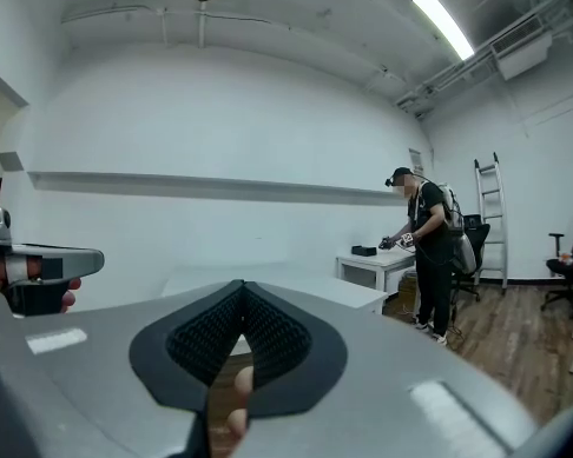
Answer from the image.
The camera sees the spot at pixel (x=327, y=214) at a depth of 182cm.
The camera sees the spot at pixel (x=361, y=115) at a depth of 197cm.
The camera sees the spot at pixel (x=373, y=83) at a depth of 189cm.
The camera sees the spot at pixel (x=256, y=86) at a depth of 141cm.
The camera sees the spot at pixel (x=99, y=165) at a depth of 87cm.
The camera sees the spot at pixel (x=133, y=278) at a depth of 110cm.
